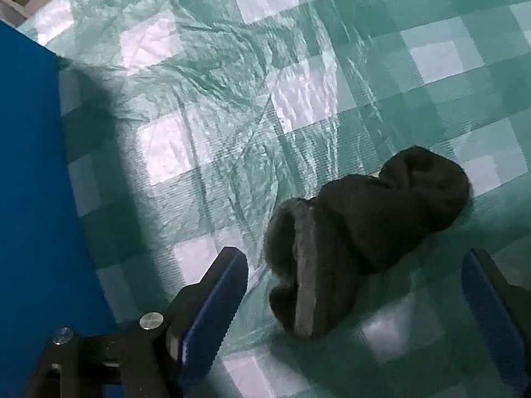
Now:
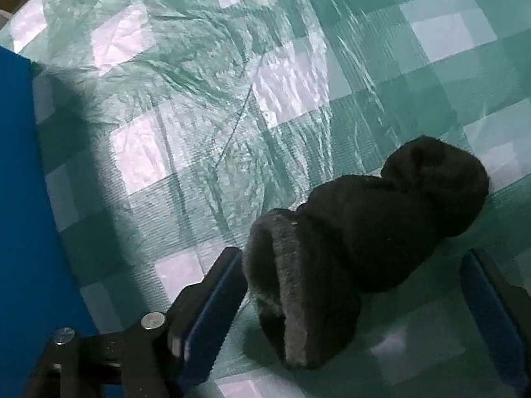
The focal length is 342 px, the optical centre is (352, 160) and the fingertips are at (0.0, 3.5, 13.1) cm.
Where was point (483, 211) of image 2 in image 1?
[464, 211]
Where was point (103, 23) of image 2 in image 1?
[132, 26]
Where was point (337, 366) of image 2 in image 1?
[334, 343]
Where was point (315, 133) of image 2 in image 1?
[324, 139]
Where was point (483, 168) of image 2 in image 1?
[466, 175]
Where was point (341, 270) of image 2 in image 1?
[345, 250]
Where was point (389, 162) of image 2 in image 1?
[386, 167]
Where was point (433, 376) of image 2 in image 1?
[418, 357]
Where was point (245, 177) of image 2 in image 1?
[261, 174]
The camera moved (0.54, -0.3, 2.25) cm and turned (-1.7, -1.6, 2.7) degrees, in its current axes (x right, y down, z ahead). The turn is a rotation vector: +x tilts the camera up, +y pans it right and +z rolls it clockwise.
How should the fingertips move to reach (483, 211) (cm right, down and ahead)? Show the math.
In image 1: (464, 211)
Lens distortion: small
Corrected for the turn = (464, 211) rotated by (1.7, 1.6, -2.7) degrees = (476, 196)
Disparity in y = 196 - 211 = -15 px
Pixels from centre = 196 - 160 = 36 px
Depth = (focal length × move down - pixels from centre × move ahead) / disparity = (342 × (-0.3) - 36 × 2.25) / (-15) = (-102.6 - 81) / (-15) = -183.6 / (-15) = 12.2 cm
Right of the camera ≈ 5.0 cm
Down from the camera ≈ 1.9 cm
From the fingertips = (right, down, depth) - fingertips = (5.0, 1.9, 12.2) - (0.0, 3.5, 13.1) = (5.0, -1.6, -0.9) cm
Between the fingers? no
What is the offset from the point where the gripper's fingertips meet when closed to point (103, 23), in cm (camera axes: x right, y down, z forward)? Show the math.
In image 1: (132, 26)
Lens distortion: too large to triangulate
Depth ≈ 12.9 cm
Right of the camera ≈ -12.7 cm
Down from the camera ≈ -7.0 cm
From the fingertips = (right, down, depth) - fingertips = (-12.7, -7.0, 12.9) - (0.0, 3.5, 13.1) = (-12.7, -10.5, -0.2) cm
Between the fingers? no
